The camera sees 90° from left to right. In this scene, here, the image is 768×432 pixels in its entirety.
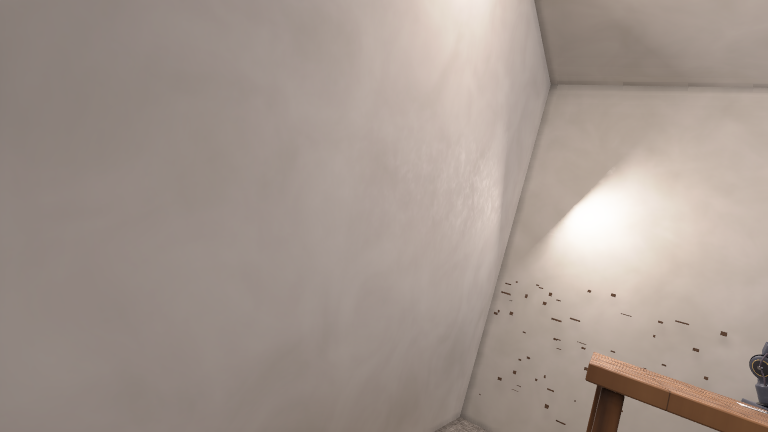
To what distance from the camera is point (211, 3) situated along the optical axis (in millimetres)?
709

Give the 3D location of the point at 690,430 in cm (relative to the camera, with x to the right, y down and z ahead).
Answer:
(170.2, 119.1, 214.4)

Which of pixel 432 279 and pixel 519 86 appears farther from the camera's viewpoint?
pixel 519 86

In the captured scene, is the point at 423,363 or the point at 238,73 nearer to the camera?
the point at 238,73

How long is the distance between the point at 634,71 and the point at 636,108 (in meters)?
0.255

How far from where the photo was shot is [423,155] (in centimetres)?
151.2

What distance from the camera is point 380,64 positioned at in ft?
3.833

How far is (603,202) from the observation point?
2.651 meters

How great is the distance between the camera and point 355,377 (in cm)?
141.0

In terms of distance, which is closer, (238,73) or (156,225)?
(156,225)

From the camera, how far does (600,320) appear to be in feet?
8.134

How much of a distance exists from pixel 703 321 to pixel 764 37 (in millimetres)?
1580

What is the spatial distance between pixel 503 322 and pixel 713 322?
1.179 meters

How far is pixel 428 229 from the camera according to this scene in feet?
5.526

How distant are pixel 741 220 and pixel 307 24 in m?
2.710

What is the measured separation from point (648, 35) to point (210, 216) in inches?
104.28

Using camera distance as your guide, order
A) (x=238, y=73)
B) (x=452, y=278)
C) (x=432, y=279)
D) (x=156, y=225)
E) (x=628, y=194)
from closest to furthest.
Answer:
(x=156, y=225)
(x=238, y=73)
(x=432, y=279)
(x=452, y=278)
(x=628, y=194)

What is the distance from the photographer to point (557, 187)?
2821mm

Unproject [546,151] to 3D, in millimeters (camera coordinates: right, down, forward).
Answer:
(1232, -489, 2928)

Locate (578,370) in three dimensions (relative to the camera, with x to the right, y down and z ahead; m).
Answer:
(1.241, 0.986, 2.465)

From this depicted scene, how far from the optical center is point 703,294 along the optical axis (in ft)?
7.450

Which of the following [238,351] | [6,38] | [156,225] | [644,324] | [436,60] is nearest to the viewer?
[6,38]

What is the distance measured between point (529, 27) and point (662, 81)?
1.087 metres
